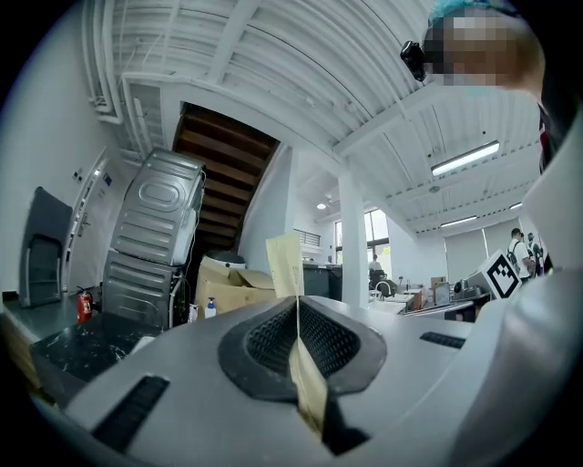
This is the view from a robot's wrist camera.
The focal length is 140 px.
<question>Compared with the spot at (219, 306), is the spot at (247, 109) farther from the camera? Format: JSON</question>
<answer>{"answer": true}</answer>
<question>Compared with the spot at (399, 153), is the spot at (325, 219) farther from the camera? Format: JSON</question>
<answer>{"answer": true}</answer>
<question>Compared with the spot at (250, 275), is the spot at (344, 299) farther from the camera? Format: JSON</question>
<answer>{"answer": true}</answer>
